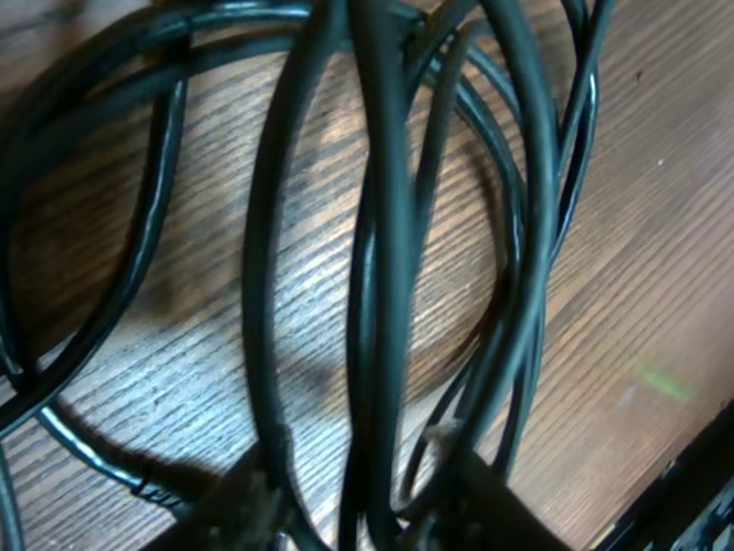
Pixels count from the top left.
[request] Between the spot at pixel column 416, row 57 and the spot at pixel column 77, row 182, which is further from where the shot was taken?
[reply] the spot at pixel column 416, row 57
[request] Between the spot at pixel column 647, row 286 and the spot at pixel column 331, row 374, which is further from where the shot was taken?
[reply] the spot at pixel column 647, row 286
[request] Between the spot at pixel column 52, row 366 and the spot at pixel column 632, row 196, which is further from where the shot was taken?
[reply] the spot at pixel column 632, row 196
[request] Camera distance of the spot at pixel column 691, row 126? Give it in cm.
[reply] about 18.6 cm
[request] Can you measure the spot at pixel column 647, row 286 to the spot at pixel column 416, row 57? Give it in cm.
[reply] about 16.0 cm
